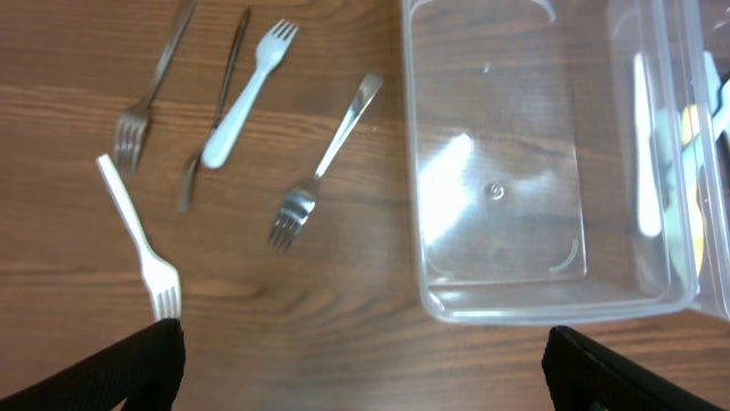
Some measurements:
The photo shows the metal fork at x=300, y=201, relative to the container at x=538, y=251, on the left.
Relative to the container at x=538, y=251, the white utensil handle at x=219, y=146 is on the left in the image.
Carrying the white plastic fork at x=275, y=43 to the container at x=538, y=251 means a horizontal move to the right in the frame.
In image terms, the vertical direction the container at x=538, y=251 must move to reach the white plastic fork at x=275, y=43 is up.
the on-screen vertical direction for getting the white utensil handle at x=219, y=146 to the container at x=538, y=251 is down
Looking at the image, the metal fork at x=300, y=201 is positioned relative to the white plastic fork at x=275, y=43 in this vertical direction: down.
